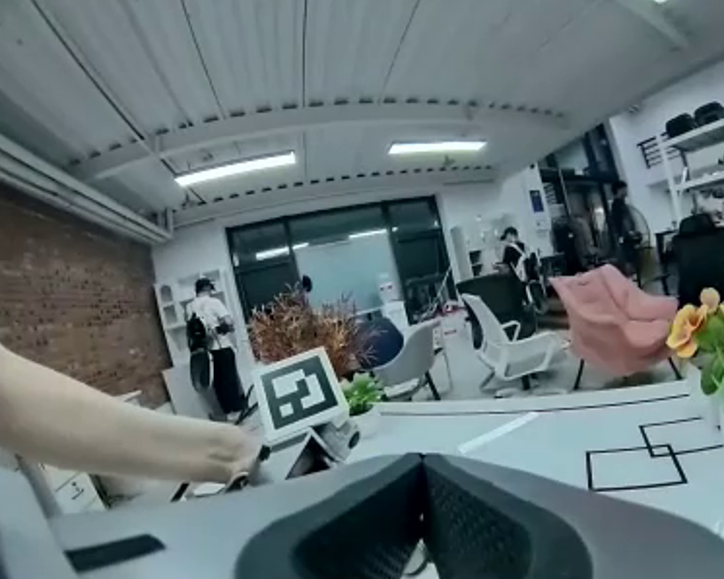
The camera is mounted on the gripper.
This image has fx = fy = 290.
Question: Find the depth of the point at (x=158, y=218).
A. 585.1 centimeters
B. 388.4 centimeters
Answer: B.

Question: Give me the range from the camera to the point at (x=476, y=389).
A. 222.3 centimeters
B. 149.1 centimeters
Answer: A.

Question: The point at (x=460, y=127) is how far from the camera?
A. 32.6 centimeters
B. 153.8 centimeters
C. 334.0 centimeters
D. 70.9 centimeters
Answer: C.

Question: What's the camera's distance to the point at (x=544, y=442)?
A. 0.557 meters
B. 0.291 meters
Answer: B.

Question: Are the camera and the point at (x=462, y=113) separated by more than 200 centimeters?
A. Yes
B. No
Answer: A.

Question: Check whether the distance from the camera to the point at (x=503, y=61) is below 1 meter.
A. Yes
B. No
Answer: B.

